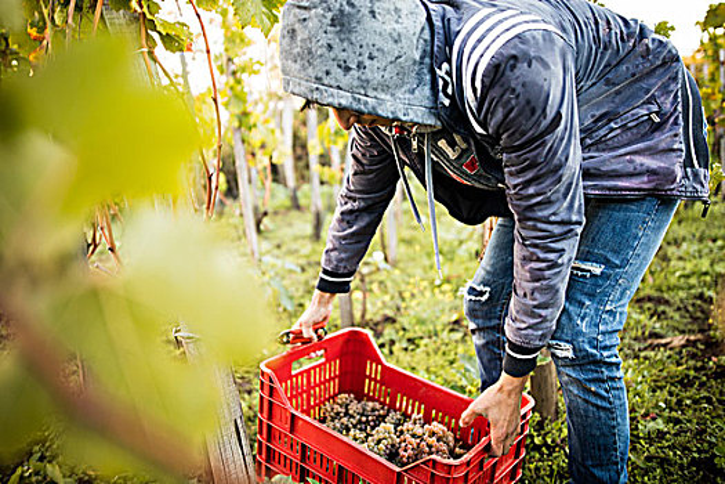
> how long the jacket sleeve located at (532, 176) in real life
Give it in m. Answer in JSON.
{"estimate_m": 0.56}
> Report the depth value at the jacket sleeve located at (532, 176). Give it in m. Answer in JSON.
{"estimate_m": 1.28}
